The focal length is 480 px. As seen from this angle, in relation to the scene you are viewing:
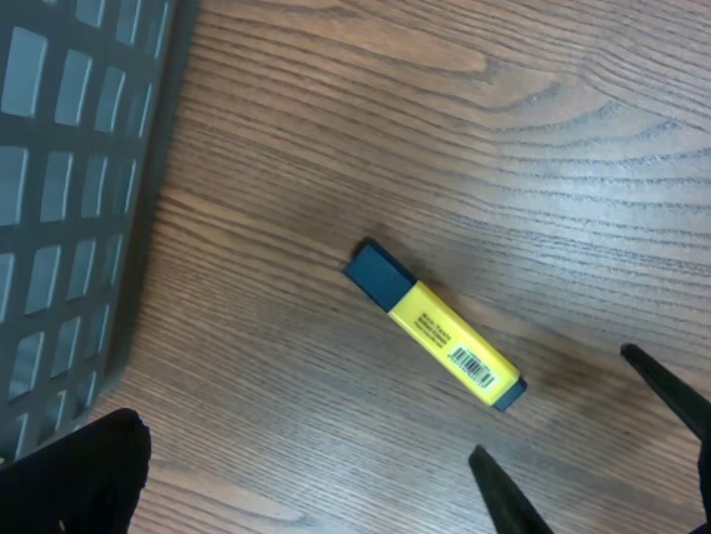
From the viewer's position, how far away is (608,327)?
0.25 metres

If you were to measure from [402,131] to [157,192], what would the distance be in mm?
142

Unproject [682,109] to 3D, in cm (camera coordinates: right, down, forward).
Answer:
(16.5, -8.0, 22.7)

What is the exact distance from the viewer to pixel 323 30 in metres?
0.26

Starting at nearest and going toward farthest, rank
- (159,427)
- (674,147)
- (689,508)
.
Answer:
(674,147)
(689,508)
(159,427)

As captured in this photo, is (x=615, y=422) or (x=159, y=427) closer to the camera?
(x=615, y=422)

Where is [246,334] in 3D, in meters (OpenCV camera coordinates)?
(-0.062, 0.039, 0.288)

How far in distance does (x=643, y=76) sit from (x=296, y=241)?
20.1cm

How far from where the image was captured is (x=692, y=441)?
246 millimetres

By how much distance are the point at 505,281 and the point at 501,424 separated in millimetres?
83

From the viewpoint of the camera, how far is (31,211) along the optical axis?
179mm

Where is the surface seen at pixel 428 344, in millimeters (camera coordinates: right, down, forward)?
(39, 41, 252)

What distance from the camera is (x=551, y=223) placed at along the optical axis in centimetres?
24.7

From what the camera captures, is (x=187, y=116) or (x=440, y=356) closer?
(x=440, y=356)

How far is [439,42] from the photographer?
0.25 metres

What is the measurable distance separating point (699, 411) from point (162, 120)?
0.894 feet

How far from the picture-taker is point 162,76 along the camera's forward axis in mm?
243

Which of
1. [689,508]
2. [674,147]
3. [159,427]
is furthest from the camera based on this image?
[159,427]

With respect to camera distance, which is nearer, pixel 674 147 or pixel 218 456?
pixel 674 147

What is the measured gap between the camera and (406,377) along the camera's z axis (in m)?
0.27

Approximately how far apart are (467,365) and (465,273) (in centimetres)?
4.9

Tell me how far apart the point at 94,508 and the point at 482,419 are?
22.5cm

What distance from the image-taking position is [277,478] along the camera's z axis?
0.30 m
